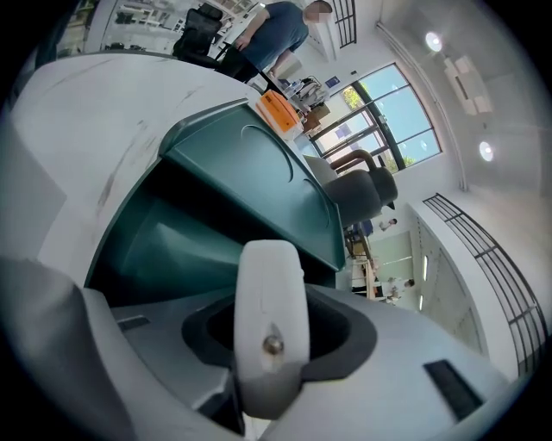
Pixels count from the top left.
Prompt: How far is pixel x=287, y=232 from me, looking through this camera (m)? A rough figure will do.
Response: approx. 0.12 m

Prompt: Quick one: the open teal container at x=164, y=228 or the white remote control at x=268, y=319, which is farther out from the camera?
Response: the open teal container

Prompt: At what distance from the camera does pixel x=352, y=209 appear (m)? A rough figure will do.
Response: approx. 0.28 m

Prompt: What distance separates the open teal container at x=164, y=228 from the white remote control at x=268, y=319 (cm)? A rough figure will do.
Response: approx. 11 cm

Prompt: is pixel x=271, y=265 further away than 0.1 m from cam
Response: nope

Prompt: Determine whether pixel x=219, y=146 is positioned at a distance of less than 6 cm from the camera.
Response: nope

